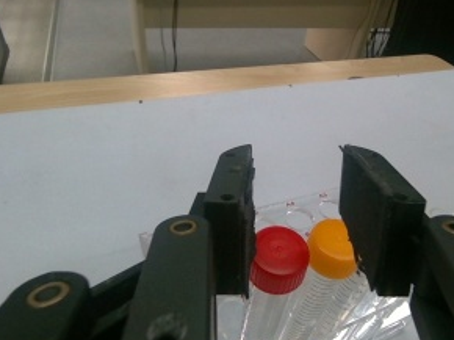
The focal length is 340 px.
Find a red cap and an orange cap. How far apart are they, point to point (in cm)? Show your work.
Red cap: pixel (281, 264), depth ≈ 10.9 cm
Orange cap: pixel (331, 246), depth ≈ 12.4 cm
Difference across the image ≈ 1.9 cm
Depth difference = 12.4 - 10.9 = 1.5 cm
Total distance = sqrt(difference across the image^2 + depth difference^2) = sqrt(1.9^2 + 1.5^2) = 2.4 cm
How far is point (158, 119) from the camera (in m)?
0.373
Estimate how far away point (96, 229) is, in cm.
25.8
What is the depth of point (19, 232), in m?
0.247
